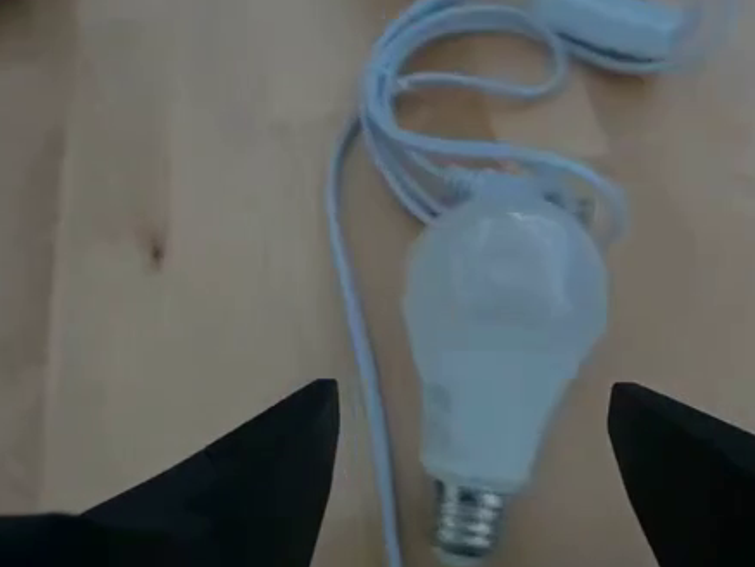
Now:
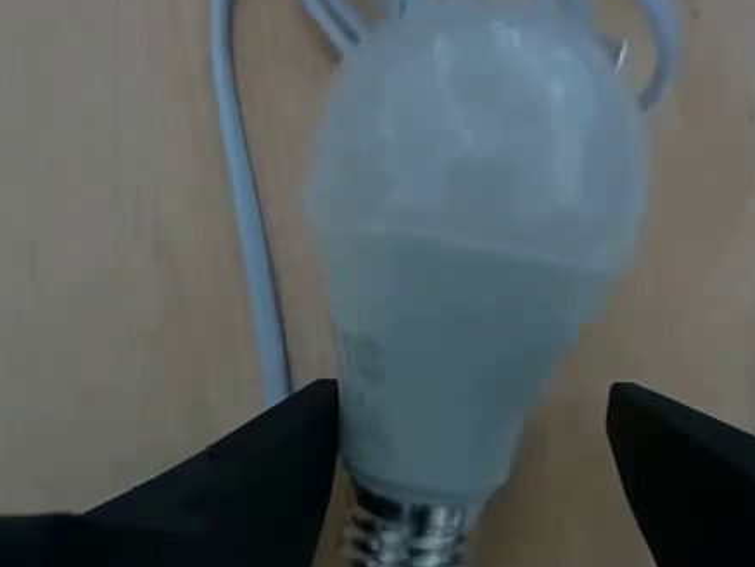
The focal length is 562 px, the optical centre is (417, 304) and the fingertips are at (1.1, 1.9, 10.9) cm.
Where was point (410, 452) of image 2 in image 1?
[469, 452]
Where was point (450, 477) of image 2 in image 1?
[501, 468]
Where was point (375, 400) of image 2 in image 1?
[446, 421]
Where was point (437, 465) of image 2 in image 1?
[494, 460]
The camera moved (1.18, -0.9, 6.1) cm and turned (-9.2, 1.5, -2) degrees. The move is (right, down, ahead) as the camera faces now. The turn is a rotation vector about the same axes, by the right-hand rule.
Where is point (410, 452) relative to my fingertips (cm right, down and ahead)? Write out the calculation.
Same point in image 1: (469, 452)
Lens distortion: small
Corrected for the turn = (469, 452) rotated by (9.2, -1.5, 2) degrees = (449, 360)
Shift in y = 360 − 452 = -92 px
Pixels from centre = 360 − 304 = 56 px
Depth = (focal length × move down − pixels from centre × move ahead) / shift = (562 × (-0.9) − 56 × 6.1) / (-92) = (-505.8 − 341.6) / (-92) = -847.4 / (-92) = 9.2 cm
Right of the camera = (x − centre x) × depth / focal length = (410 − 417) × 9.2 / 562 = -0.1 cm
Down from the camera = (y − centre y) × depth / focal length = (452 − 304) × 9.2 / 562 = 2.4 cm
From the fingertips = (right, down, depth) − fingertips = (-0.1, 2.4, 9.2) − (1.1, 1.9, 10.9) = (-1.2, 0.5, -1.7) cm
Between the fingers? yes
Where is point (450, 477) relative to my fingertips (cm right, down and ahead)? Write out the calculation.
Same point in image 1: (501, 468)
Lens distortion: small
Corrected for the turn = (501, 468) rotated by (9.2, -1.5, 2) degrees = (479, 376)
Shift in y = 376 − 477 = -101 px
Pixels from centre = 376 − 304 = 72 px
Depth = (focal length × move down − pixels from centre × move ahead) / shift = (562 × (-0.9) − 72 × 6.1) / (-101) = (-505.8 − 439.2) / (-101) = -945 / (-101) = 9.4 cm
Right of the camera = (x − centre x) × depth / focal length = (450 − 417) × 9.4 / 562 = 0.6 cm
Down from the camera = (y − centre y) × depth / focal length = (477 − 304) × 9.4 / 562 = 2.9 cm
From the fingertips = (right, down, depth) − fingertips = (0.6, 2.9, 9.4) − (1.1, 1.9, 10.9) = (-0.5, 1.0, -1.5) cm
Between the fingers? yes
